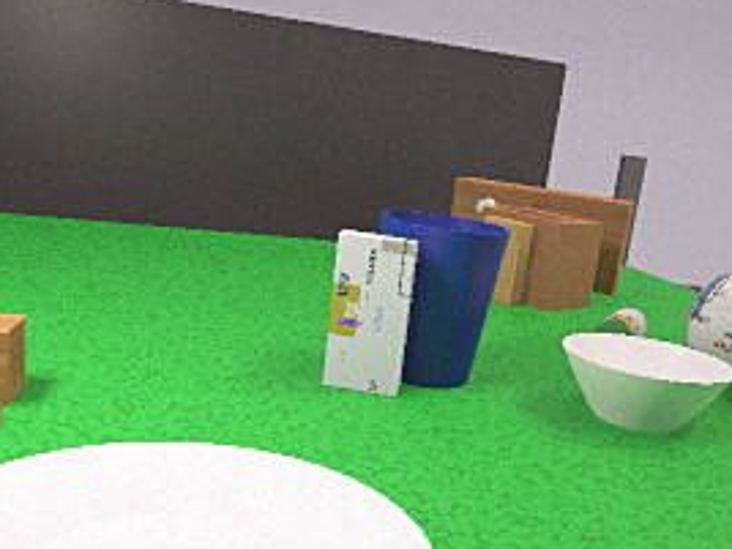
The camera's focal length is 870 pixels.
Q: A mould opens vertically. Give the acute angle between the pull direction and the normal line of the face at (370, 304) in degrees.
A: 90
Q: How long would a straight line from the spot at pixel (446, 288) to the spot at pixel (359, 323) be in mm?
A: 48
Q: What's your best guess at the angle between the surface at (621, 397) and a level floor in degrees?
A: 57
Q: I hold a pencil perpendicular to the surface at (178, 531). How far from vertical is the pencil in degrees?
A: 0
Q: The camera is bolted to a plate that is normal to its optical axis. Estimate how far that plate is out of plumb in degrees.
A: 10
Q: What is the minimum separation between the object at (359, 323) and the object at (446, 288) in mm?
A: 6
